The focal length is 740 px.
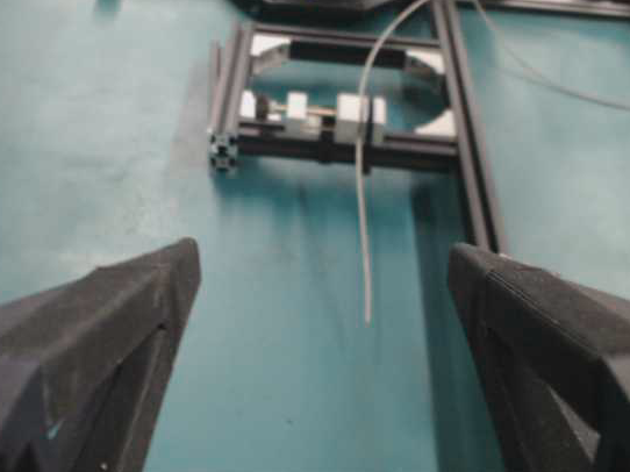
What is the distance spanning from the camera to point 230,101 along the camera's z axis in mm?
513

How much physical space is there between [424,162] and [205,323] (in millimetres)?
191

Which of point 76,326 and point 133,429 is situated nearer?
point 76,326

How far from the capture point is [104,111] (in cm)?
54.9

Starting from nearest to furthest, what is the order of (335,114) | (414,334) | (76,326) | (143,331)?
(76,326) → (143,331) → (414,334) → (335,114)

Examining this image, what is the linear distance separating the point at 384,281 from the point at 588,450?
331mm

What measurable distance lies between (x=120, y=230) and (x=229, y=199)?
0.245ft

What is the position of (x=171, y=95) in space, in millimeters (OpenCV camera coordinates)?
(-111, -108, 571)

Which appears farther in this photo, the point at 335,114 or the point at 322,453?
the point at 335,114

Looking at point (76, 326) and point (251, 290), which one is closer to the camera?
point (76, 326)

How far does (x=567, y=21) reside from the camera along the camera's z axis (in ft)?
2.359

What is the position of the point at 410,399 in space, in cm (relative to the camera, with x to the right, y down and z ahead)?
(5.1, 8.7, 39.4)

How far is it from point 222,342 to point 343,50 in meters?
0.283

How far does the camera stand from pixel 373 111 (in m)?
0.488

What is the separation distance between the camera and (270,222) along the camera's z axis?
0.480m

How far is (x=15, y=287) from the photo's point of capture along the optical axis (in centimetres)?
42.2

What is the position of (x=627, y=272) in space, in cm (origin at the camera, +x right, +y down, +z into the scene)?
(20.1, 2.4, 47.8)

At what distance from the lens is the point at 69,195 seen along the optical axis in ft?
1.577

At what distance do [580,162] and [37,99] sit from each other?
41.1 cm

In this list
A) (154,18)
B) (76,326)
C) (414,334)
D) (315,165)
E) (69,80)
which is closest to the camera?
(76,326)

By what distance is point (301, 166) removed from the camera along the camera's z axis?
1.717 feet

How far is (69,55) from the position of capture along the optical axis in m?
0.599

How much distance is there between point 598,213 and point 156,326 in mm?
442
